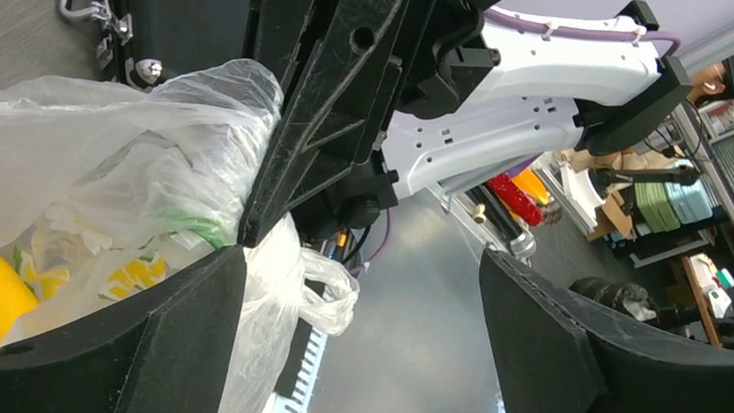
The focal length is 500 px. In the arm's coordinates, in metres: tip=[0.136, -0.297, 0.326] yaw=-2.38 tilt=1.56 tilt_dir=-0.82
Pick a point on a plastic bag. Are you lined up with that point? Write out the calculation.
Plastic bag: at (282, 263)
Spot straight below the gripper: (271, 304)
Gap right in the image ≈ 0.000 m
Gap up in the image ≈ 0.016 m
Image right, in the arm's axes = (cos(yaw), sin(yaw)) = (cos(-2.38), sin(-2.38)) = (-0.724, -0.690)
Image up, in the arm's axes = (-sin(yaw), cos(yaw)) = (0.690, -0.724)
Move = gap right × image right + gap up × image up = 0.000 × (-0.724, -0.690) + 0.016 × (0.690, -0.724) = (0.011, -0.012) m
Target = tip + move = (0.136, -0.297) + (0.011, -0.012) = (0.147, -0.309) m
Length of the move = √(0.011² + (-0.012)²) = 0.016 m
Lined up (within 0.02 m)? 0.016 < 0.02, so yes
